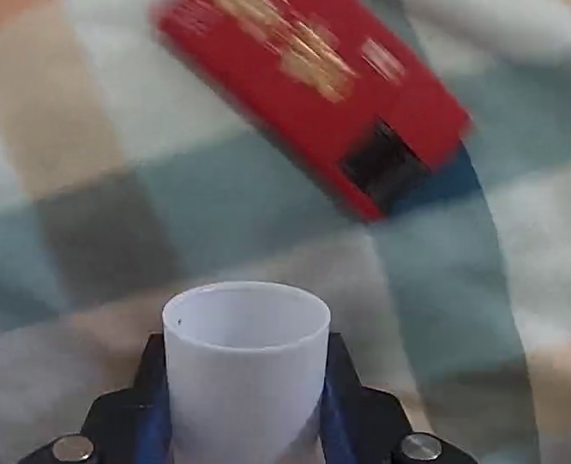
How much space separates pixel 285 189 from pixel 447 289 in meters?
0.046

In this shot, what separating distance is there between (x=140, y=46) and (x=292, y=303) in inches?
2.56

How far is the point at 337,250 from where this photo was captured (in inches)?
4.68

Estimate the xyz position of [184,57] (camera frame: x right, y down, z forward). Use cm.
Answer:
(-2.2, -3.8, 10.9)

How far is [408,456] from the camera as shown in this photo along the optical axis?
0.078 metres

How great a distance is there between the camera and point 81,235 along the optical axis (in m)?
0.115

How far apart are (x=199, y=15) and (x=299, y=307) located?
0.217 ft

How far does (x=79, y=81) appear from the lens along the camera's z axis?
109 millimetres

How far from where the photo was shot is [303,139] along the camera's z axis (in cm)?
11.1

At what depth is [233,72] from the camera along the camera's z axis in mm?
108

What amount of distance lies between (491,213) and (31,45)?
0.380 ft

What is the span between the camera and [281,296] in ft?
0.365

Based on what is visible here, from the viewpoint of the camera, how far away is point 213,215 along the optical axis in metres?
0.116

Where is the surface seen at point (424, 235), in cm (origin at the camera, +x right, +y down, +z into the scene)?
(3.2, 0.1, 11.9)

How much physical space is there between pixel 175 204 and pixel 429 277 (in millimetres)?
61

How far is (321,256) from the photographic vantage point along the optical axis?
0.390 feet

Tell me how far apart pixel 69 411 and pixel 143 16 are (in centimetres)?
9.9

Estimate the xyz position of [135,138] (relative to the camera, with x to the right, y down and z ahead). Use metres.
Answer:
(-0.033, -0.021, 0.112)
